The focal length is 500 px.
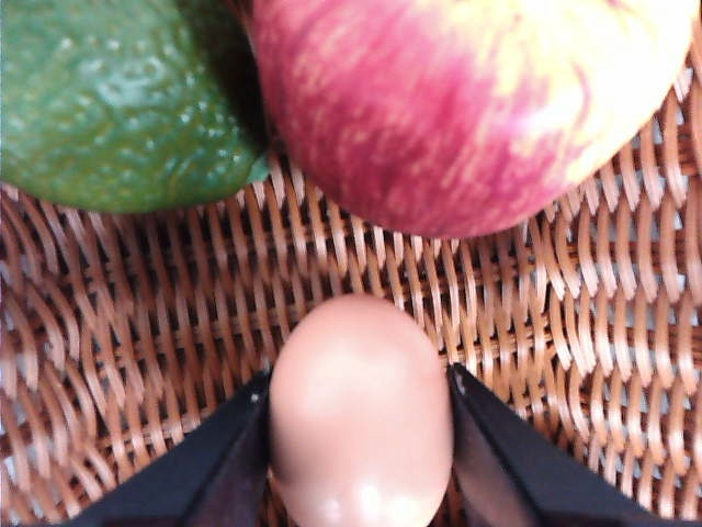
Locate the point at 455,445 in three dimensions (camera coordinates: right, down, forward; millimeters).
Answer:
(21, 43, 117)

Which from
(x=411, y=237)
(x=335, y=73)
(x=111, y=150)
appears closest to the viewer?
(x=335, y=73)

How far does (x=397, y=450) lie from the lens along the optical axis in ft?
0.33

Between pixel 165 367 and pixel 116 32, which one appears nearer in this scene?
pixel 116 32

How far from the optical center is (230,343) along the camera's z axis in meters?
0.14

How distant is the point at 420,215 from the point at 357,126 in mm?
19

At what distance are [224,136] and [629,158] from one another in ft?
0.29

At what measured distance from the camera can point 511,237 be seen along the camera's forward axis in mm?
140

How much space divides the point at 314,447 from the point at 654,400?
0.268 ft

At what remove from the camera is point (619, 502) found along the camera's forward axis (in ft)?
0.23

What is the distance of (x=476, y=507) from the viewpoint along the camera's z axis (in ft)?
0.34

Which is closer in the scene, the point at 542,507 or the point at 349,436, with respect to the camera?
the point at 542,507

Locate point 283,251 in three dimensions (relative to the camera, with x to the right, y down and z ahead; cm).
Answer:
(-2.2, -0.3, 13.5)

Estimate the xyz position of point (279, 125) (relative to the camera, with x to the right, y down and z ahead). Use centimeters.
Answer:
(-1.5, -2.4, 8.6)

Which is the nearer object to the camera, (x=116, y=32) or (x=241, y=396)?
(x=116, y=32)

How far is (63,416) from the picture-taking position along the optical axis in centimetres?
12.8

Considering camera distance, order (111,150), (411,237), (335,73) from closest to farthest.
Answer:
(335,73) → (111,150) → (411,237)

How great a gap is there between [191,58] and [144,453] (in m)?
0.11

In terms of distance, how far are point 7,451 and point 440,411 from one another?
0.325 feet

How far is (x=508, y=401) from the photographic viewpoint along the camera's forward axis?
0.15 meters

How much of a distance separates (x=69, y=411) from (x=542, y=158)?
129mm

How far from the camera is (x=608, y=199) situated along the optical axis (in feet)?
0.39

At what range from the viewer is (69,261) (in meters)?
0.13
